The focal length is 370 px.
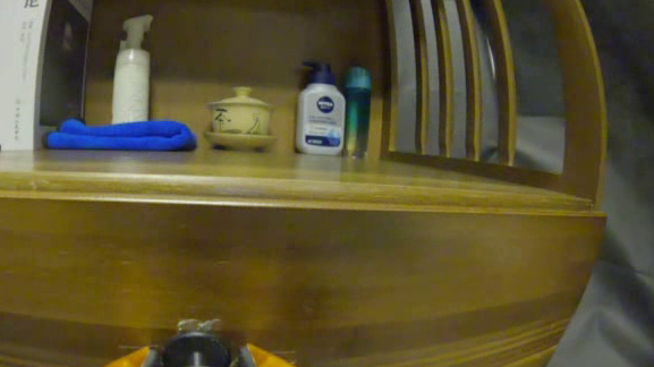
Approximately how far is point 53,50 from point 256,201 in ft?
1.04

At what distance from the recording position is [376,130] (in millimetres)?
528

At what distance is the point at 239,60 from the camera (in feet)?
1.48

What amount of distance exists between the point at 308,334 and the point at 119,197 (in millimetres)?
96

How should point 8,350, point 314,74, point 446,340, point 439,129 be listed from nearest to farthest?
1. point 8,350
2. point 446,340
3. point 439,129
4. point 314,74

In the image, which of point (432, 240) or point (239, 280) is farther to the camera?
point (432, 240)

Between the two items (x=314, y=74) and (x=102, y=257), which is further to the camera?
(x=314, y=74)

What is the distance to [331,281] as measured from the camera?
0.14 metres

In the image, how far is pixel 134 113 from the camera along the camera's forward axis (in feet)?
1.23

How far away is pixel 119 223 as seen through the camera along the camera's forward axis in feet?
0.35

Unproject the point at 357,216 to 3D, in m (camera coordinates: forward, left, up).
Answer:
(0.137, -0.012, -0.014)

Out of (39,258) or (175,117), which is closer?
(39,258)

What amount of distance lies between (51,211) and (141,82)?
338mm

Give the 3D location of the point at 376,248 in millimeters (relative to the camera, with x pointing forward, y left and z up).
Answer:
(142, -21, -28)

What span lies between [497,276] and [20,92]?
0.39m

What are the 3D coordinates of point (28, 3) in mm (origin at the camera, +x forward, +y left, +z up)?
(215, 253, 210)

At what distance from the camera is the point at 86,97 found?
1.269 feet

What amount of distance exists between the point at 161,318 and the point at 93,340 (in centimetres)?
3.1

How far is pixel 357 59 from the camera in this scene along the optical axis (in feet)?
1.67

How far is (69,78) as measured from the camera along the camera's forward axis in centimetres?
32.1

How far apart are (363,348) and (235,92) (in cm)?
36.6

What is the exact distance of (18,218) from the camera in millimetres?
94

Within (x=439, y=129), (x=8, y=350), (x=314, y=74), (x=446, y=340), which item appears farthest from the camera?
(x=314, y=74)
